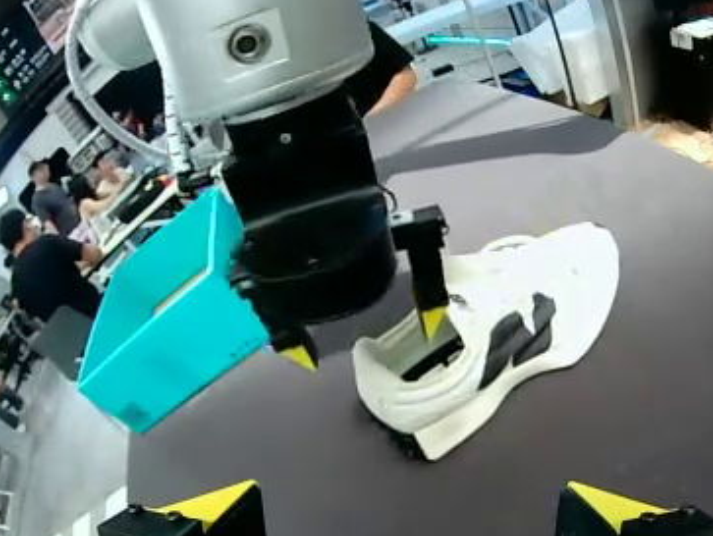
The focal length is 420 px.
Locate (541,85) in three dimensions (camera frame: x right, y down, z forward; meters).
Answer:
(0.996, -1.084, 2.047)

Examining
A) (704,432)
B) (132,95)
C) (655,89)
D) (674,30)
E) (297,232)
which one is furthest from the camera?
(132,95)

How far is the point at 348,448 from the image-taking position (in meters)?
0.387

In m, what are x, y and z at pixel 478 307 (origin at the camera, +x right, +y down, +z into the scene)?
(0.092, 0.029, 0.306)

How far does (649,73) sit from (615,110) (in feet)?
0.998

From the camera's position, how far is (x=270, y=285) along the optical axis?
16.8 centimetres

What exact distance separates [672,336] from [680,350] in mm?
17

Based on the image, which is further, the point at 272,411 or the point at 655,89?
the point at 655,89

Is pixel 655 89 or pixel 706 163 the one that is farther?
pixel 655 89

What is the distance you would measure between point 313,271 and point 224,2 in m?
0.111

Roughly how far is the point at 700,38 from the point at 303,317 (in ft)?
7.127

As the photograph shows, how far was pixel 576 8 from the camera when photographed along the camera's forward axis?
179.3cm

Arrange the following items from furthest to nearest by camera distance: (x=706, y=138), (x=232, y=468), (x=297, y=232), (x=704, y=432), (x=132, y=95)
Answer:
(x=132, y=95)
(x=706, y=138)
(x=232, y=468)
(x=704, y=432)
(x=297, y=232)

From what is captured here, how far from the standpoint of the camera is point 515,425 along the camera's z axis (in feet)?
1.053

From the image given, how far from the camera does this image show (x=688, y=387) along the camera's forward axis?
257 millimetres

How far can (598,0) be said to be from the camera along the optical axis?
1.397 metres

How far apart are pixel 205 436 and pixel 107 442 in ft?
7.308

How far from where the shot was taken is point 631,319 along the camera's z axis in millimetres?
334

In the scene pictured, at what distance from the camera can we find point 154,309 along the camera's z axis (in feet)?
2.857

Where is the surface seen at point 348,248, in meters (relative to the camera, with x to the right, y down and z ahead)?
(-0.003, -0.008, 0.169)

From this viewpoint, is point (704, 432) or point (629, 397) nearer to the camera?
point (704, 432)

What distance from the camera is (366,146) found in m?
0.190

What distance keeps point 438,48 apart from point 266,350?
5281 millimetres
